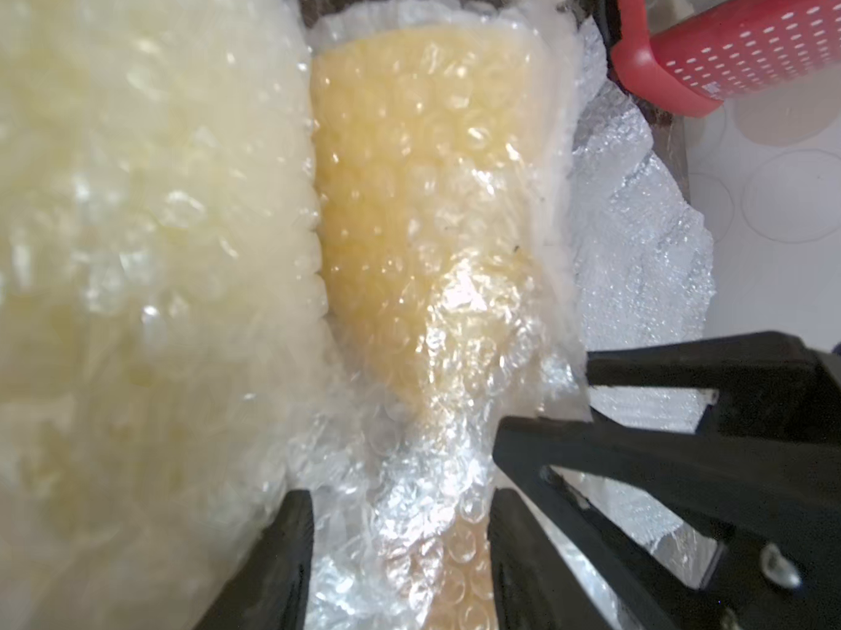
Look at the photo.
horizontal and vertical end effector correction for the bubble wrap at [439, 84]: 1 cm to the right; 8 cm up
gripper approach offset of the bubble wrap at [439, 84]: 4 cm
